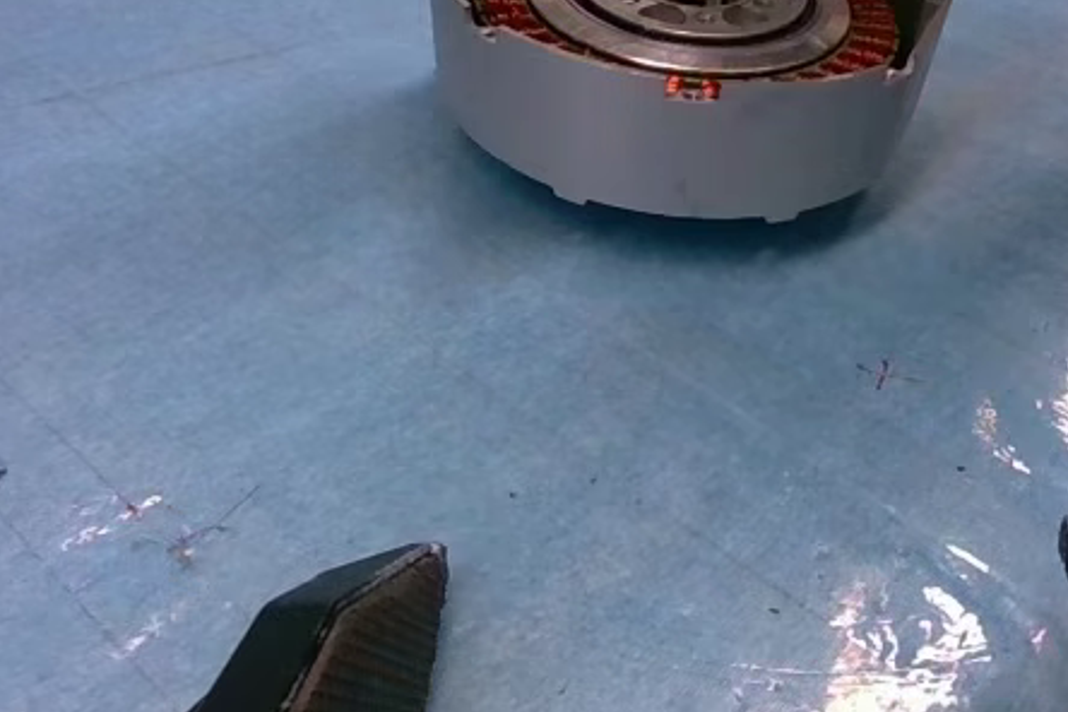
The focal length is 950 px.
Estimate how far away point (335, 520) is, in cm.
11.2
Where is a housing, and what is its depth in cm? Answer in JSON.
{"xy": [665, 126], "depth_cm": 13.8}
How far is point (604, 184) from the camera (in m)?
0.147
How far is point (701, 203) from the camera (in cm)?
14.7
